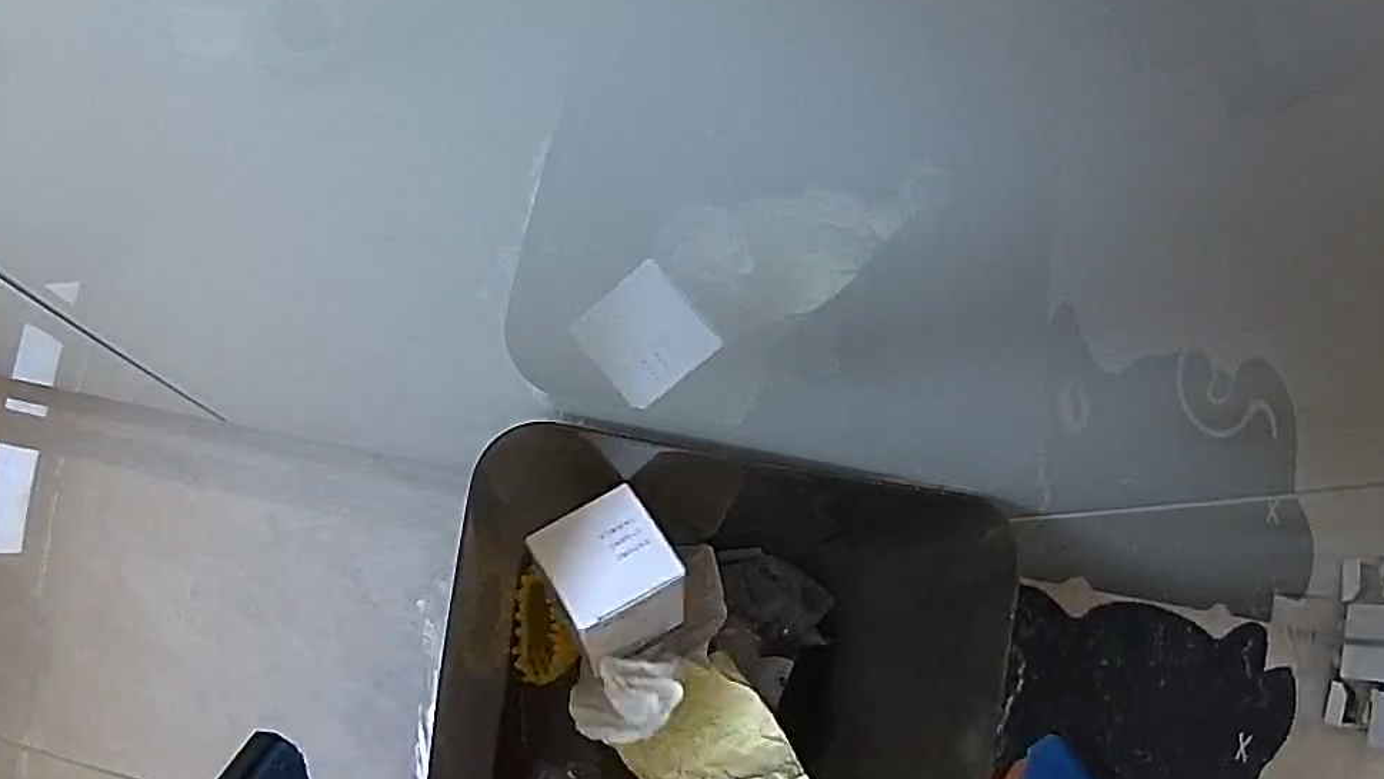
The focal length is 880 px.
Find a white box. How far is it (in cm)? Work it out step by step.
Pixel: (610, 566)
Endpoints: (560, 605), (670, 544)
Apparent size = √((670 - 560)² + (605 - 544)²) = 126 px
Real size ≈ 4.7 cm
Depth = focal length · real size / apparent size = 880 · 4.7 / 126 = 32.8 cm
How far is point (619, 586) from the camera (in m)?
0.32
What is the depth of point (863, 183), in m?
0.10
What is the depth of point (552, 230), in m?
0.14
